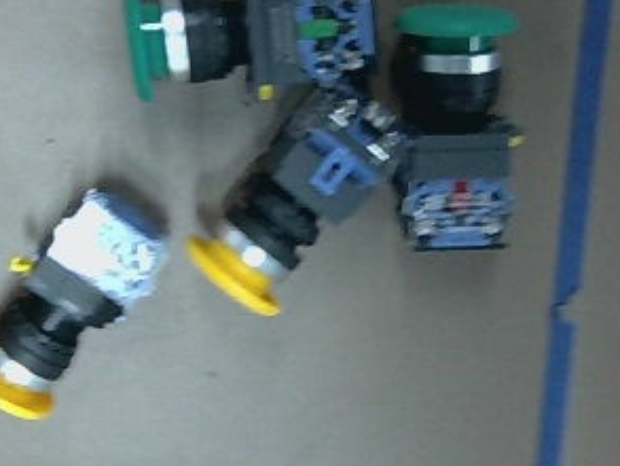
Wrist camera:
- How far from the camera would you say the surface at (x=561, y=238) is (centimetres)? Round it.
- Maybe 35 centimeters.
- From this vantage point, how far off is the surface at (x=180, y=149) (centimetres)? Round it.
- Around 33 centimeters.
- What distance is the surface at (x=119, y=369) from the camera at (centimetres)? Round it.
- 35 centimeters or so.
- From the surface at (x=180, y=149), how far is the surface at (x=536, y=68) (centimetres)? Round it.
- roughly 12 centimeters
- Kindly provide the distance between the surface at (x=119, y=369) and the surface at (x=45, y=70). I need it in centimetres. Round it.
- Roughly 11 centimeters.
